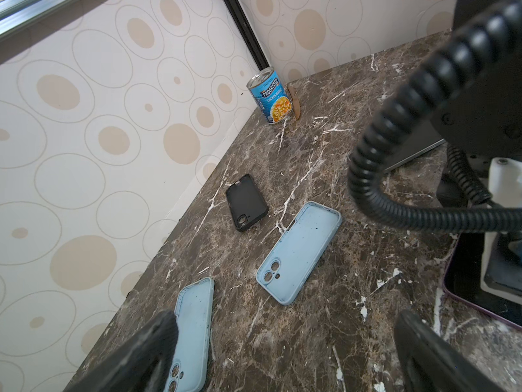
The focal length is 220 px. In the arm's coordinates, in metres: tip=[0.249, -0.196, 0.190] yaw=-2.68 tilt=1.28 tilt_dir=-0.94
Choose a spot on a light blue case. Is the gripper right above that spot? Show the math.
Light blue case: pixel (289, 263)
Spot straight below the gripper: (376, 378)
Gap right in the picture ≈ -0.087 m
Gap up in the picture ≈ 0.133 m
Picture right, in the arm's axes = (cos(yaw), sin(yaw)) = (cos(-2.68), sin(-2.68)) = (-0.895, -0.445)
Picture up, in the arm's axes = (-sin(yaw), cos(yaw)) = (0.445, -0.895)
Move = gap right × picture right + gap up × picture up = -0.087 × (-0.895, -0.445) + 0.133 × (0.445, -0.895) = (0.137, -0.080) m
New position = tip + move = (0.249, -0.196) + (0.137, -0.080) = (0.386, -0.276) m
Distance to move = √(0.137² + (-0.080)²) = 0.159 m
Lined up (within 0.02 m)? 0.159 ≥ 0.02, so no
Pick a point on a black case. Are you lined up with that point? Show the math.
Black case: pixel (246, 202)
Spot straight below the gripper: (376, 378)
Gap right in the picture ≈ -0.184 m
Gap up in the picture ≈ 0.289 m
Picture right, in the arm's axes = (cos(yaw), sin(yaw)) = (cos(-2.68), sin(-2.68)) = (-0.895, -0.445)
Picture up, in the arm's axes = (-sin(yaw), cos(yaw)) = (0.445, -0.895)
Move = gap right × picture right + gap up × picture up = -0.184 × (-0.895, -0.445) + 0.289 × (0.445, -0.895) = (0.293, -0.177) m
New position = tip + move = (0.249, -0.196) + (0.293, -0.177) = (0.542, -0.373) m
Distance to move = √(0.293² + (-0.177)²) = 0.342 m
Lined up (within 0.02 m)? 0.342 ≥ 0.02, so no
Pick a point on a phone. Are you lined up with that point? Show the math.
Phone: pixel (461, 279)
Spot straight below the gripper: (376, 378)
Gap right in the picture ≈ 0.106 m
Gap up in the picture ≈ 0.067 m
Picture right, in the arm's axes = (cos(yaw), sin(yaw)) = (cos(-2.68), sin(-2.68)) = (-0.895, -0.445)
Picture up, in the arm's axes = (-sin(yaw), cos(yaw)) = (0.445, -0.895)
Move = gap right × picture right + gap up × picture up = 0.106 × (-0.895, -0.445) + 0.067 × (0.445, -0.895) = (-0.065, -0.107) m
New position = tip + move = (0.249, -0.196) + (-0.065, -0.107) = (0.184, -0.303) m
Distance to move = √((-0.065)² + (-0.107)²) = 0.125 m
Lined up (within 0.02 m)? 0.125 ≥ 0.02, so no
